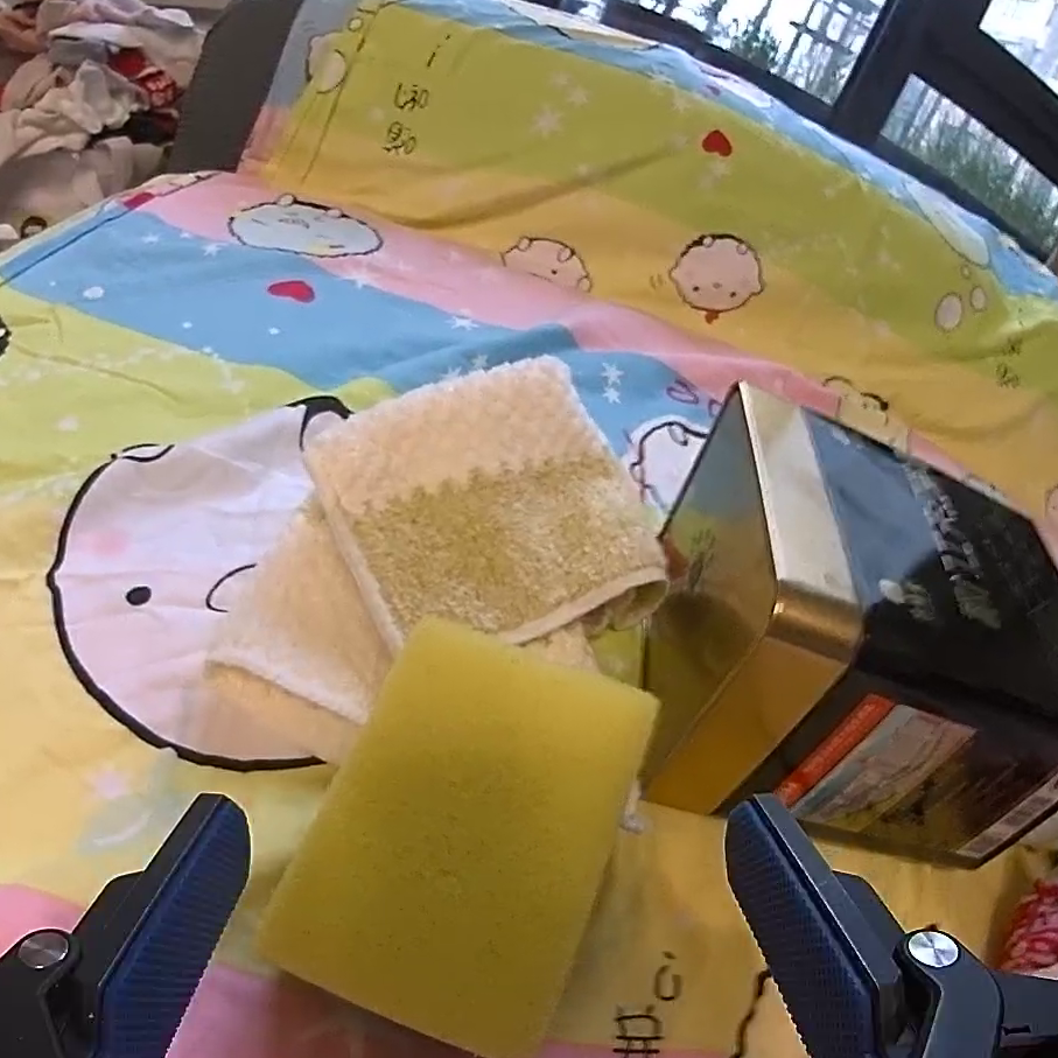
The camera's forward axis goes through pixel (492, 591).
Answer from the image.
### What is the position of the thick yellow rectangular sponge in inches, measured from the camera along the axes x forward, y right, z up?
(5.6, -0.2, -1.8)

